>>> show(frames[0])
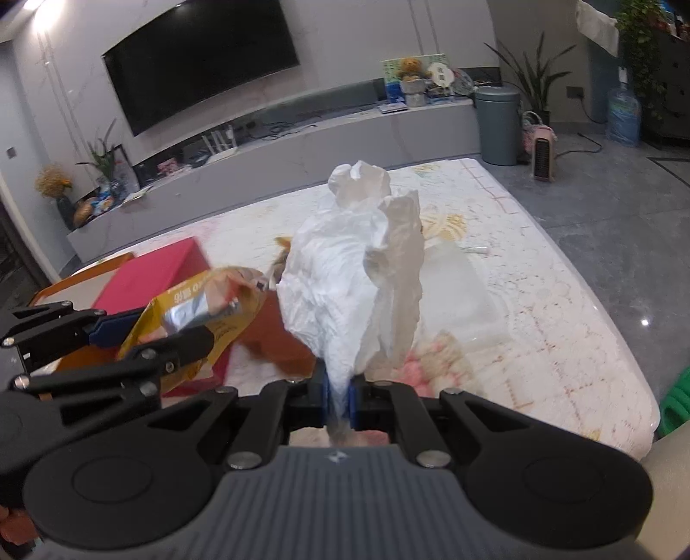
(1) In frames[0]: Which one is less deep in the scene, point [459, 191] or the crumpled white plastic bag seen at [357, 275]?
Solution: The crumpled white plastic bag seen at [357, 275]
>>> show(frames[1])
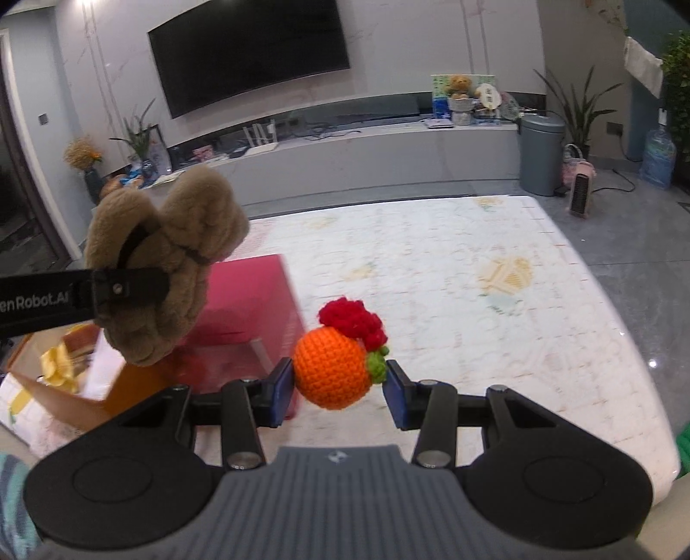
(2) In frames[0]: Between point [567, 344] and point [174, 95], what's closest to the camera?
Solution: Point [567, 344]
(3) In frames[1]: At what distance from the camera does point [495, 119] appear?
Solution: 58.3 inches
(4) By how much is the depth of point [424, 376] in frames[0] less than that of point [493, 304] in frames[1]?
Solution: 5.3 inches
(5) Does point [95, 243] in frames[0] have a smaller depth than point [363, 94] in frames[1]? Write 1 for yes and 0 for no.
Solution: 0
